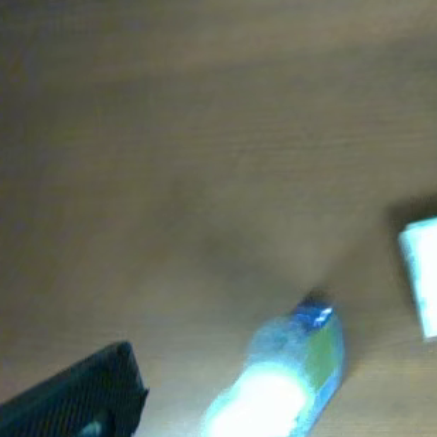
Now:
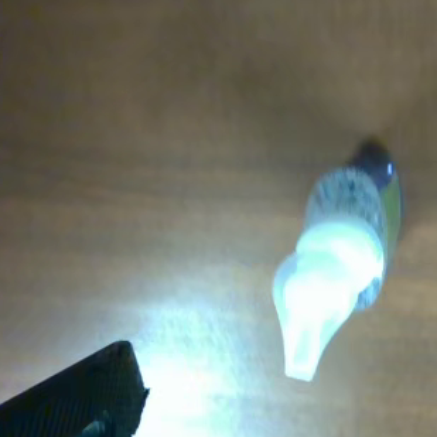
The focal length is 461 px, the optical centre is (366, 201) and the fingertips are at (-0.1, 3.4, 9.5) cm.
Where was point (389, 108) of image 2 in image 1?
[325, 263]
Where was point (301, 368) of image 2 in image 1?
out of view
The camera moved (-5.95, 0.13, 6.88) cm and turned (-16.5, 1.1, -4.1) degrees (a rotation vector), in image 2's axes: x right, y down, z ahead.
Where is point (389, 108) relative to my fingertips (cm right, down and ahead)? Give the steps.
Match in image 1: (325, 263)
Lens distortion: small
With the camera's turn undone = (325, 263) rotated by (16.5, -1.1, 4.1) degrees = (316, 126)
Disparity in x = 316 - 389 = -73 px
Pixels from centre = 316 - 366 = -50 px
Depth = (focal length * move right - pixels from centre * move ahead) / disparity = (461 * (-5.95) - (-50) * 6.88) / (-73) = (-2742.95 - (-344)) / (-73) = -2398.95 / (-73) = 32.9 cm
Right of the camera = (x - centre x) * depth / focal length = (389 - 366) * 32.9 / 461 = 1.6 cm
Down from the camera = (y - centre y) * depth / focal length = (108 - 201) * 32.9 / 461 = -6.6 cm
Offset = (right, down, depth) - fingertips = (1.6, -6.6, 32.9) - (-0.1, 3.4, 9.5) = (1.7, -10.0, 23.4) cm
Would the fingertips close on that exact spot? no
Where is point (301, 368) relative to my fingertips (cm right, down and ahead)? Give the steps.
Match in image 1: out of view, so can't triangulate
Depth ≈ 19.0 cm
Right of the camera = (x - centre x) * depth / focal length = (301 - 366) * 19.0 / 461 = -2.7 cm
Down from the camera = (y - centre y) * depth / focal length = (368 - 201) * 19.0 / 461 = 6.9 cm
Offset = (right, down, depth) - fingertips = (-2.7, 6.9, 19.0) - (-0.1, 3.4, 9.5) = (-2.6, 3.5, 9.5) cm
Would the fingertips close on that exact spot? no
